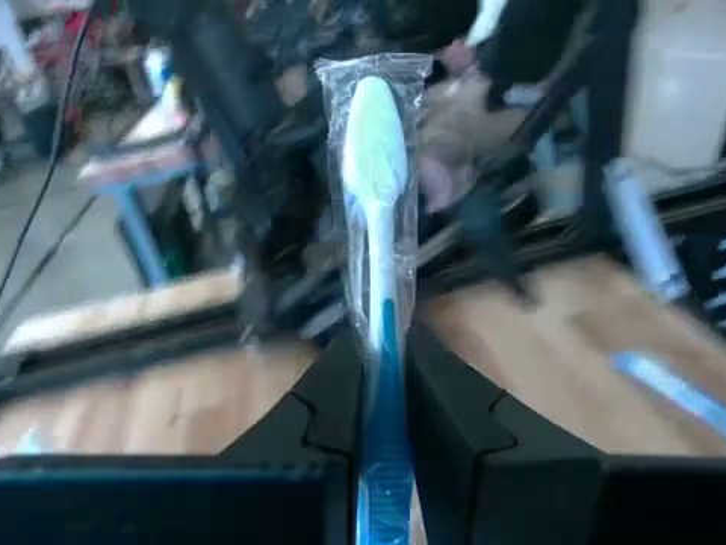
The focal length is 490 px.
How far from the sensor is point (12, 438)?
48.3 cm

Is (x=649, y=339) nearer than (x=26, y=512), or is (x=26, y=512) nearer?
(x=26, y=512)

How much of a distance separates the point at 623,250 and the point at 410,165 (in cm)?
53.8

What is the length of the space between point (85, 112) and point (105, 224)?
1.84 meters

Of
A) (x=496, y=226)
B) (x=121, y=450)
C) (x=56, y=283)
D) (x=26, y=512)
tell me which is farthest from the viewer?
(x=56, y=283)

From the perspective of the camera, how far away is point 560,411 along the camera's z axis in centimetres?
40.8

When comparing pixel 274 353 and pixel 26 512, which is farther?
pixel 274 353

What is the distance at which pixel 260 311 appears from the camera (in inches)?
21.40

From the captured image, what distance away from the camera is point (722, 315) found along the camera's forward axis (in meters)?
0.65

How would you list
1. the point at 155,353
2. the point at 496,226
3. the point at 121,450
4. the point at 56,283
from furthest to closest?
the point at 56,283, the point at 155,353, the point at 121,450, the point at 496,226

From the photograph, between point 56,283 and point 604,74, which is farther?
point 56,283

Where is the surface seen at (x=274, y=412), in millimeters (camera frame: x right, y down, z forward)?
(-13, 20, 69)

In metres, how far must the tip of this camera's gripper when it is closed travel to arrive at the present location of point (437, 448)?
0.03

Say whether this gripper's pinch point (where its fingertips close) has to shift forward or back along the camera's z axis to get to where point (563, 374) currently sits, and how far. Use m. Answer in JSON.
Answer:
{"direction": "forward", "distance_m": 0.332}

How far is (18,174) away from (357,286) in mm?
5878

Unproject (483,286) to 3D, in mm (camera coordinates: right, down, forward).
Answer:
(138, 17, 578)

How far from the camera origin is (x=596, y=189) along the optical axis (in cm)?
54.6

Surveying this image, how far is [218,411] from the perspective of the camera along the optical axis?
0.47 m

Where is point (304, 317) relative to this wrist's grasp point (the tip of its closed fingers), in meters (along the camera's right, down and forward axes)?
(-0.068, 0.029, 0.427)

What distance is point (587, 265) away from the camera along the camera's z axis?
0.58 m

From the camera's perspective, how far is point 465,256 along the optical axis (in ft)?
1.92

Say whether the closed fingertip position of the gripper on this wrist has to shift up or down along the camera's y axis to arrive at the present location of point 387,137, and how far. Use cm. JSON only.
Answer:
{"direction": "up", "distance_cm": 5.0}

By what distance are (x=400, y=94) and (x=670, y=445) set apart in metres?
0.37

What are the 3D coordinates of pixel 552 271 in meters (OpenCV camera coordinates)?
(0.219, -0.001, 0.581)

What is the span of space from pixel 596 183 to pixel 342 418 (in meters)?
0.55

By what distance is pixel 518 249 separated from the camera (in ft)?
1.99
